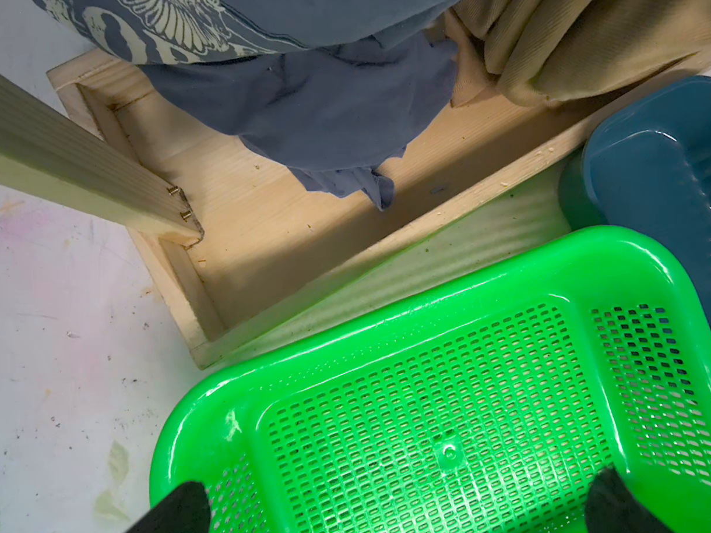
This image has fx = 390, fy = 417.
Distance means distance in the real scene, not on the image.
- Euclidean pixel (492, 403)–pixel (437, 343): 6.8 centimeters
- Euclidean pixel (651, 472)–pixel (683, 509): 2.9 centimeters
- Euclidean pixel (481, 137)–pixel (671, 494): 32.2 centimeters
